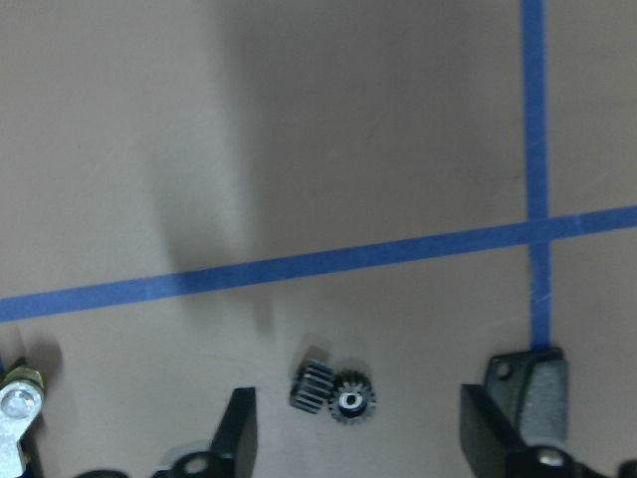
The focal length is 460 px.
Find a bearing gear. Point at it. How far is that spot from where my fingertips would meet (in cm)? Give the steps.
Where the fingertips would meet: pixel (356, 406), depth ≈ 16.0 cm
Bearing gear: pixel (352, 400), depth ≈ 20.7 cm
Ahead = object depth − fingertip depth = 20.7 − 16.0 = 4.7 cm
Right of the fingertips ≈ 0.2 cm
Down from the fingertips ≈ 1.4 cm
Distance = √(ahead² + right² + down²) = √(4.7² + 0.2² + 1.4²) = 4.9 cm
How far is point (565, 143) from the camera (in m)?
0.198
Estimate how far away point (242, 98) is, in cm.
18.2
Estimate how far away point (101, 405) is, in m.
0.202
